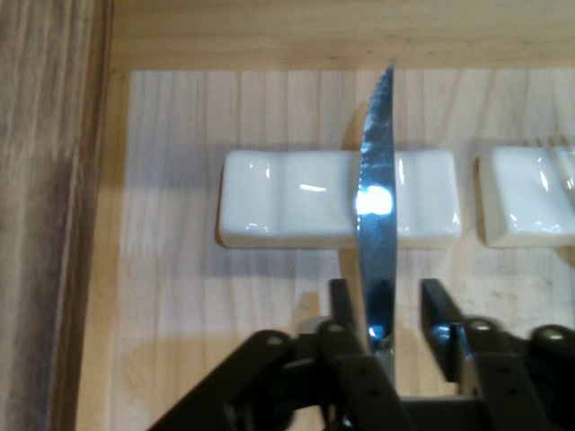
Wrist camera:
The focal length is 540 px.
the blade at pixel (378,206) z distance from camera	9.2 inches.
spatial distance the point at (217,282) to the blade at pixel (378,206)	3.2 inches.
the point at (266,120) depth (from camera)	10.6 inches.
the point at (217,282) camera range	9.9 inches.
